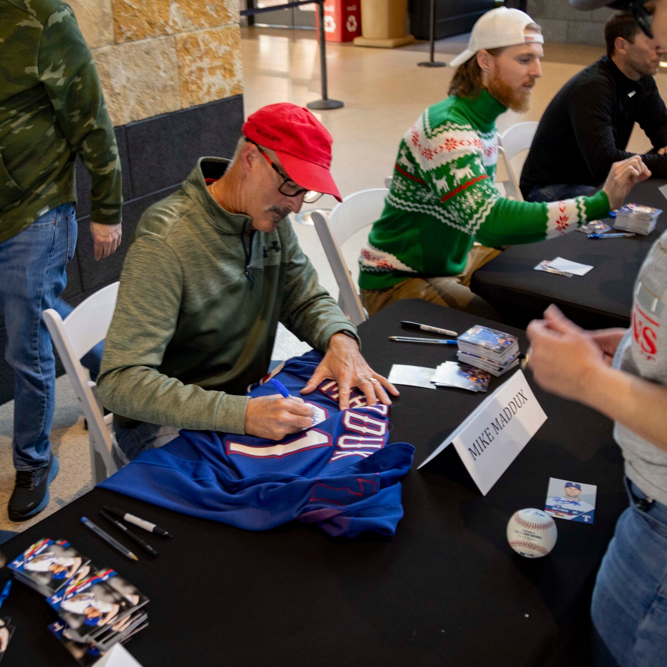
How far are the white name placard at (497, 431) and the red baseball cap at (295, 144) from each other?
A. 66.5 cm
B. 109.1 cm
A
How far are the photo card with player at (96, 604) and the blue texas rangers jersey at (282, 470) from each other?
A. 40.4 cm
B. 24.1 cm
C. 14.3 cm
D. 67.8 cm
A
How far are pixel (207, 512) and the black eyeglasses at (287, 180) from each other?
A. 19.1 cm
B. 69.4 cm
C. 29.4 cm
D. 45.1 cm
B
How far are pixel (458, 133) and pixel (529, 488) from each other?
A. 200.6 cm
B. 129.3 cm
B
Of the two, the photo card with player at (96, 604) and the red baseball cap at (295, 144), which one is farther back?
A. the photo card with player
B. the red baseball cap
B
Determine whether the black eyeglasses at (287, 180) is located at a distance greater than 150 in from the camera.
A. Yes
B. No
B
